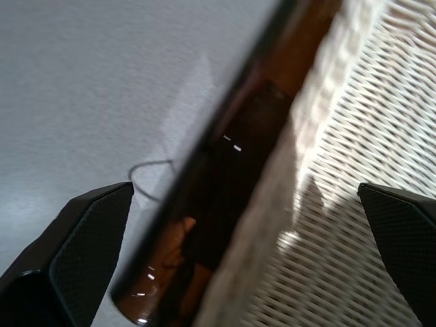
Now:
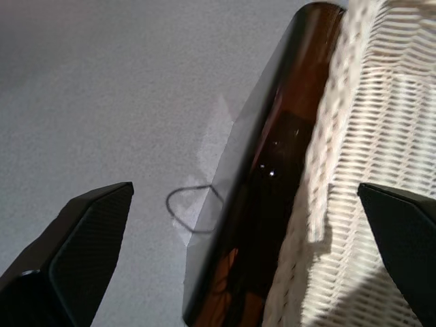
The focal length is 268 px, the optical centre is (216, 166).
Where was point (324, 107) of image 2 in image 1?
[326, 53]
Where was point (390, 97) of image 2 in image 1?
[395, 70]
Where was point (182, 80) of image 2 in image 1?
[164, 27]
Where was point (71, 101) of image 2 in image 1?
[29, 26]
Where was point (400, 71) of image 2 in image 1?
[414, 41]
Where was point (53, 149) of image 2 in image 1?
[1, 79]
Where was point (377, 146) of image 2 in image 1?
[370, 124]
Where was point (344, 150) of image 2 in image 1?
[332, 123]
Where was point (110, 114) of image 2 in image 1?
[76, 51]
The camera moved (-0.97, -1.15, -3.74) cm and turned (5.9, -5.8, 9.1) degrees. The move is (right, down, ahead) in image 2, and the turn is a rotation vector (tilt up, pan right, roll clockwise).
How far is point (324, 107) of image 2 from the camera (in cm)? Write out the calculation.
Same point in image 1: (326, 53)
Lens distortion: small
With the camera's turn undone = (326, 53) rotated by (-5.9, 5.8, -9.1) degrees = (336, 62)
Parallax in y = 62 - 107 = -45 px
Pixels from centre = 62 - 166 = -104 px
Depth = (focal length * move down - pixels from centre * move ahead) / parallax = (268 * (-1.15) - (-104) * (-3.74)) / (-45) = (-308.2 - 388.96) / (-45) = -697.16 / (-45) = 15.5 cm
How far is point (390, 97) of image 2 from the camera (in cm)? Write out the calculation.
Same point in image 1: (395, 70)
Lens distortion: small
With the camera's turn undone = (395, 70) rotated by (-5.9, 5.8, -9.1) degrees = (413, 65)
Parallax in y = 65 - 97 = -32 px
Pixels from centre = 65 - 166 = -101 px
Depth = (focal length * move down - pixels from centre * move ahead) / parallax = (268 * (-1.15) - (-101) * (-3.74)) / (-32) = (-308.2 - 377.74) / (-32) = -685.94 / (-32) = 21.4 cm
